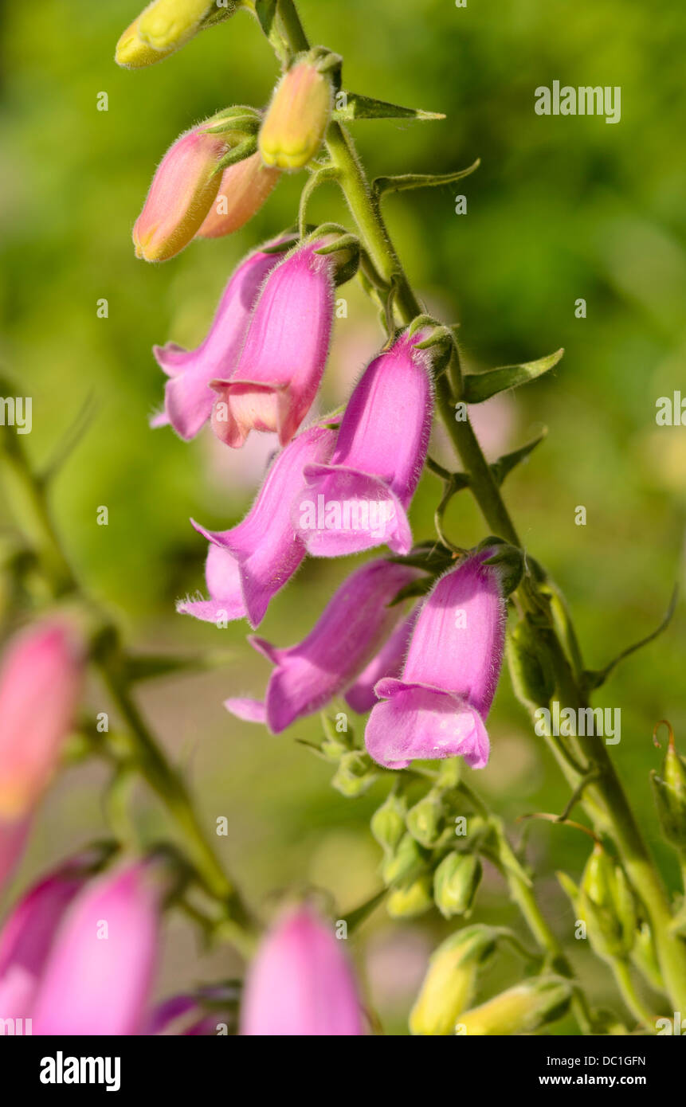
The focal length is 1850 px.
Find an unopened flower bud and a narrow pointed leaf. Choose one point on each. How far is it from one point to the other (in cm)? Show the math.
Unopened flower bud: pixel (180, 195), depth ≈ 36.6 cm
Narrow pointed leaf: pixel (379, 111), depth ≈ 35.3 cm
Offset across the image ≈ 4.2 cm
Depth offset = 36.6 - 35.3 = 1.3 cm
Straight-line distance = √(offset across the image² + depth offset²) = √(4.2² + 1.3²) = 4.4 cm
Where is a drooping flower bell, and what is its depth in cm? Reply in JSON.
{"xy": [374, 459], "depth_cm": 36.0}
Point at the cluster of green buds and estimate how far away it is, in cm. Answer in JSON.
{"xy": [428, 850], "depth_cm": 38.8}
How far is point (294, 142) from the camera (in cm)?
33.9
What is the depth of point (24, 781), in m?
0.328
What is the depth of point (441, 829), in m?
0.382
